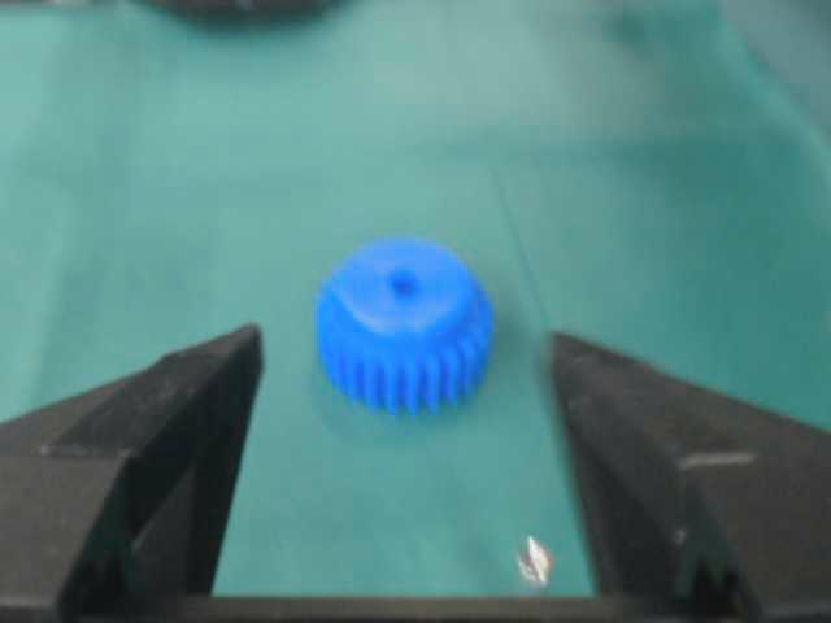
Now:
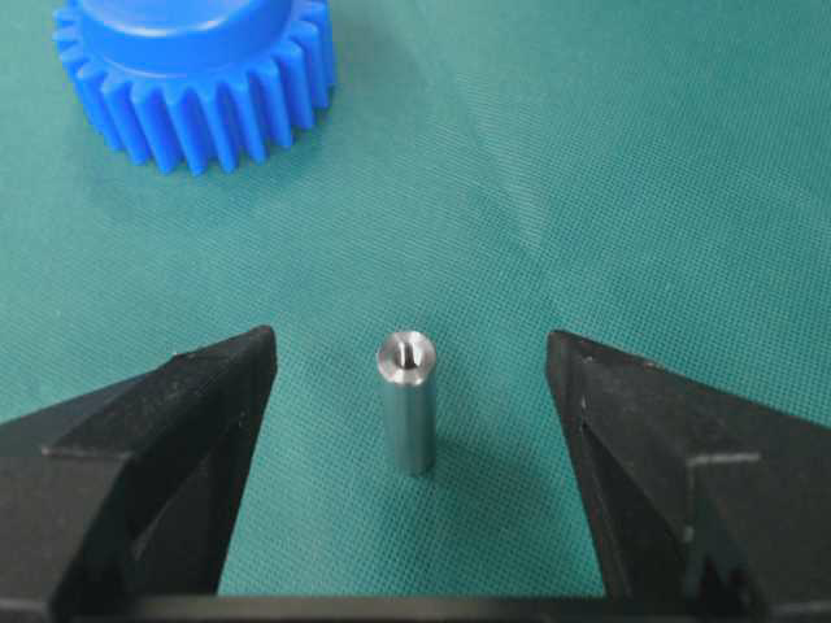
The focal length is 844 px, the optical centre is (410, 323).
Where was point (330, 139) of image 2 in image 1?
[481, 402]
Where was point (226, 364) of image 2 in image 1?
on the gripper
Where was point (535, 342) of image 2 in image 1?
hidden
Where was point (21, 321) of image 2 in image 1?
[269, 498]
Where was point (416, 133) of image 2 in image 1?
[540, 406]
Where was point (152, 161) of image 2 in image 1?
[363, 401]
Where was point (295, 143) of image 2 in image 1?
[460, 403]
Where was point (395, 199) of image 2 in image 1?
[522, 452]
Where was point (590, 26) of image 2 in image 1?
[667, 346]
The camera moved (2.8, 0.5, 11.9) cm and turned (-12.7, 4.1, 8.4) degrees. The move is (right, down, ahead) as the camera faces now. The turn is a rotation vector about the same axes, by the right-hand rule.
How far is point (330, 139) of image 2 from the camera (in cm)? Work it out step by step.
Match in image 1: (481, 402)
Lens distortion: small
Corrected for the turn = (481, 402) rotated by (12.7, -4.1, -8.4) degrees = (418, 208)
Disparity in x = 418 - 330 = 88 px
Pixels from centre = 418 - 410 = 8 px
Depth = (focal length * move right - pixels from centre * move ahead) / disparity = (844 * 2.8 - 8 * 11.9) / 88 = (2363.2 - 95.2) / 88 = 2268 / 88 = 25.8 cm
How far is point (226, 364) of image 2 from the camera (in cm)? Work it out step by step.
Match in image 1: it moves with the camera, so can't triangulate
Estimated depth ~ 13.1 cm
